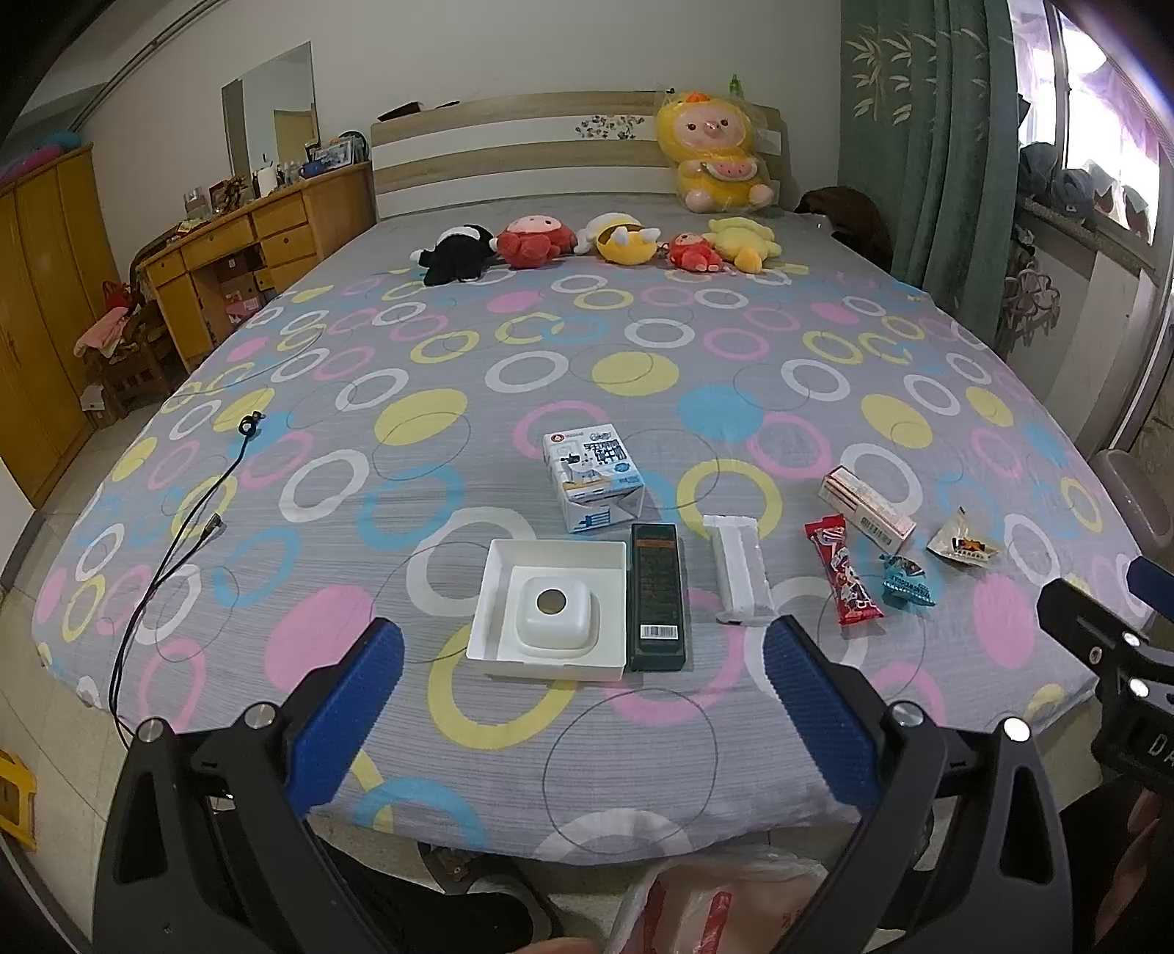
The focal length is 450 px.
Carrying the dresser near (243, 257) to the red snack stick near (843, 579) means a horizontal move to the right in the frame.
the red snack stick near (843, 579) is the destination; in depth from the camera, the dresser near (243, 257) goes closer
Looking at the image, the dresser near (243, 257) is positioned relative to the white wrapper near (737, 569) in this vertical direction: up.
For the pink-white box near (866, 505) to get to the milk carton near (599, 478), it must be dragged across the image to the left.
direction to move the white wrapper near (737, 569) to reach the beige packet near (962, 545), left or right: right
